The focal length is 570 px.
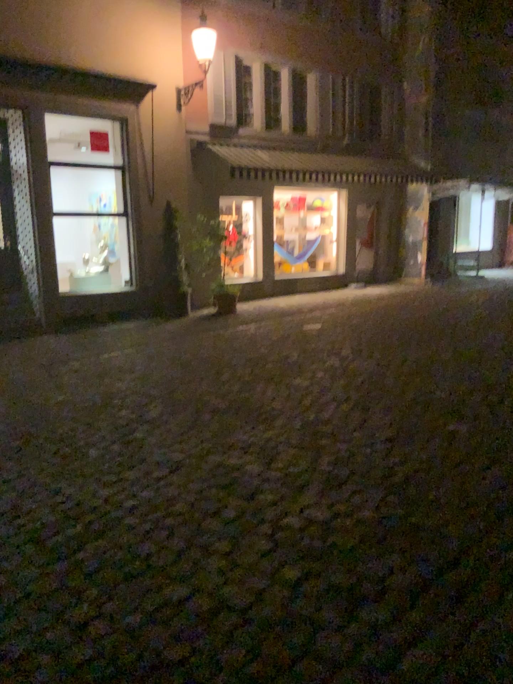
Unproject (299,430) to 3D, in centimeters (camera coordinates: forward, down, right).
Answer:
(447, 75, 35)

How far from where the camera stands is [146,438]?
448cm

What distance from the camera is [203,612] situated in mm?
2328

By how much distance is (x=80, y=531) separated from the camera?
10.1 ft

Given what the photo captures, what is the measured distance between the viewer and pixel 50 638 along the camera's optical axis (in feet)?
7.27

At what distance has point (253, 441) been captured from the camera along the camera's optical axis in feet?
14.1

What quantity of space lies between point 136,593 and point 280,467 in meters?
1.47

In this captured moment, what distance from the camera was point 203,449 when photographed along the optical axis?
4176 mm

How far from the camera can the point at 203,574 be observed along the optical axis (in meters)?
2.60

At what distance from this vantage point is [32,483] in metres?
3.78

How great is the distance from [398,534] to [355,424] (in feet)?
5.55

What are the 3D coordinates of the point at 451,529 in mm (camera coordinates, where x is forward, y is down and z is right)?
(2781, 955, 963)

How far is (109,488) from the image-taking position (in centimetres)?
360

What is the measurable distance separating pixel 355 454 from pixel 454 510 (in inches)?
37.9

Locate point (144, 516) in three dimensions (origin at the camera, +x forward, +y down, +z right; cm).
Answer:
(321, 103, -63)

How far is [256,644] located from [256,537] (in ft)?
2.56
